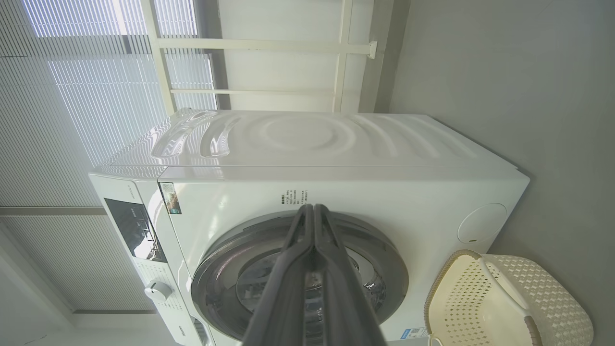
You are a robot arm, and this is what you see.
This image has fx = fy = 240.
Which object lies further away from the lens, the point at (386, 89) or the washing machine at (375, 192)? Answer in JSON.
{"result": "point at (386, 89)"}
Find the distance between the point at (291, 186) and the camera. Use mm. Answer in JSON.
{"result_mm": 417}
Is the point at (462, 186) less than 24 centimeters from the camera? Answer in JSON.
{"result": false}
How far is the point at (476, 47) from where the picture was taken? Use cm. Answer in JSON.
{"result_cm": 60.7}
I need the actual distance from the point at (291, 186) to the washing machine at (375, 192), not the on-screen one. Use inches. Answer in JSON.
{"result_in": 6.0}
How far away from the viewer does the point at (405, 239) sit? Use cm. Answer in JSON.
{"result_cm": 48.3}
